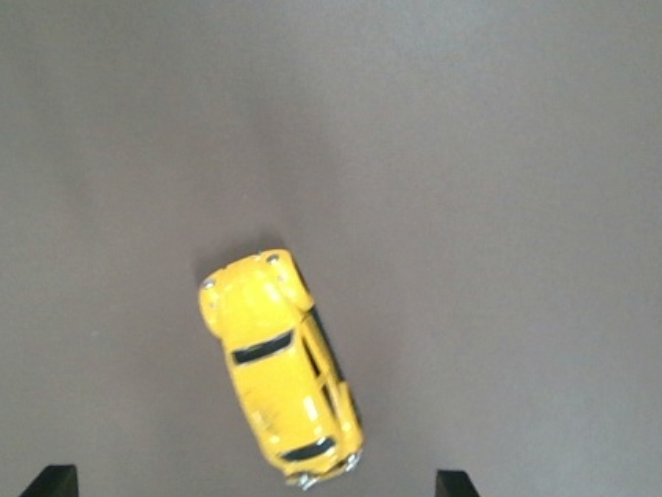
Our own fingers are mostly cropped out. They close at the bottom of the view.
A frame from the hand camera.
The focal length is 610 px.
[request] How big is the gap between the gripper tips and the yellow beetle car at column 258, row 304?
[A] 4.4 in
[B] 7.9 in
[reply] A
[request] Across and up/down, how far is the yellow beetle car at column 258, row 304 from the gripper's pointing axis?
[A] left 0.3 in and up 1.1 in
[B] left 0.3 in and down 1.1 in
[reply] A
